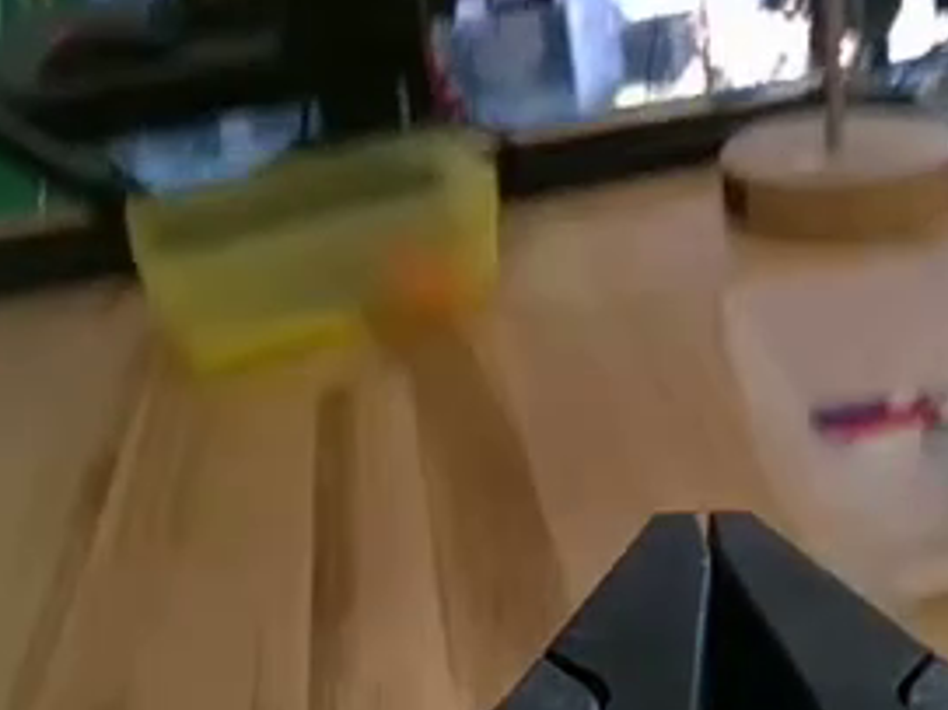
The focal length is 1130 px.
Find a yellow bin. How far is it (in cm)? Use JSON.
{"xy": [316, 250], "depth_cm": 56.6}
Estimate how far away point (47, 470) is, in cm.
50.6
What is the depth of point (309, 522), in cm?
44.3
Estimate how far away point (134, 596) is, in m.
0.411
